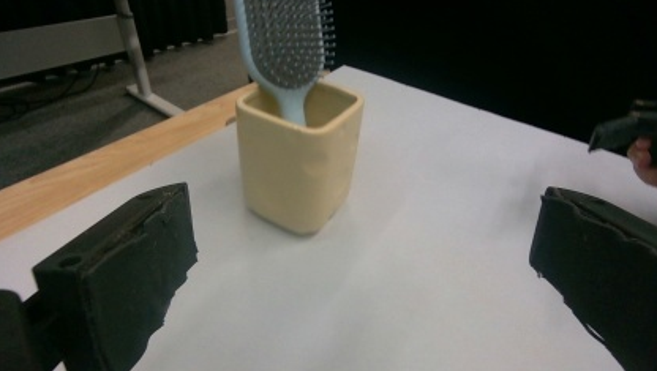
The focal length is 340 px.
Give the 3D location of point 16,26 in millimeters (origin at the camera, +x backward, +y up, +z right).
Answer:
(-1439, 670, -1308)

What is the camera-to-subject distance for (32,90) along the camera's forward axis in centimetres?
171.6

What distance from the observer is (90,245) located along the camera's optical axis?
0.060 metres

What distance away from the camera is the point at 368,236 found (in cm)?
31.5

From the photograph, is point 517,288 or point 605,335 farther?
point 517,288

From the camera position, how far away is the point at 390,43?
0.702 meters

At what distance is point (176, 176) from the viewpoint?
0.354 meters

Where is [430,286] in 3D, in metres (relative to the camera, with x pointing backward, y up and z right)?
(-0.279, -0.082, 0.083)

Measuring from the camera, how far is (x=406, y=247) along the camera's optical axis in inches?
12.16

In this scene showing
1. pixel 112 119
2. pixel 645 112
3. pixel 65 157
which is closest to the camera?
pixel 645 112

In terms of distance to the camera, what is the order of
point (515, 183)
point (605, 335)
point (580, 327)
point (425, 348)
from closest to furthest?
point (605, 335)
point (425, 348)
point (580, 327)
point (515, 183)

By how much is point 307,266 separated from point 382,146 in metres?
0.210

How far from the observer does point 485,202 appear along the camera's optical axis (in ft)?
1.205

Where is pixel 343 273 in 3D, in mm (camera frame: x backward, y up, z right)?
(-281, -72, 12)

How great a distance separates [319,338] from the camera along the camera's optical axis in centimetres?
23.7

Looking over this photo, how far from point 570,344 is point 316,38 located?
1.002ft

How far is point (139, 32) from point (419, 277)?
233.1cm

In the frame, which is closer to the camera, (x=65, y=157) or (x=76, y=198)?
(x=76, y=198)

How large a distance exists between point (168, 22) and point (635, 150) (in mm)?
2438

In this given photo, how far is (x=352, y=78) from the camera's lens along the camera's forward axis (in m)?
0.594

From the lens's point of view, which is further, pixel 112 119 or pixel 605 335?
pixel 112 119

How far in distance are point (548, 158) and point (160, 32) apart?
2329mm

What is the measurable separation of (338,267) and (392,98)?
342mm
